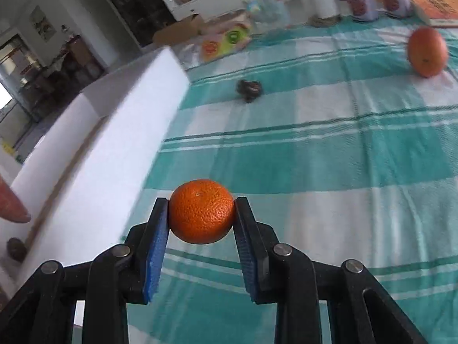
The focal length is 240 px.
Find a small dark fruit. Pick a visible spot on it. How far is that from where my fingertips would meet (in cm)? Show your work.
Where the fingertips would meet: at (202, 209), depth ~ 12.9 cm
Small dark fruit: at (249, 89), depth ~ 34.2 cm
Ahead = object depth - fingertip depth = 34.2 - 12.9 = 21.3 cm
Right of the fingertips ~ 7.2 cm
Down from the fingertips ~ -11.5 cm
Straight-line distance = sqrt(ahead**2 + right**2 + down**2) = sqrt(21.3**2 + 7.2**2 + (-11.5)**2) = 25.3 cm
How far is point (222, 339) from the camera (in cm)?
14.7
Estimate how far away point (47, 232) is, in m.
0.200
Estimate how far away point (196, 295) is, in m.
0.189
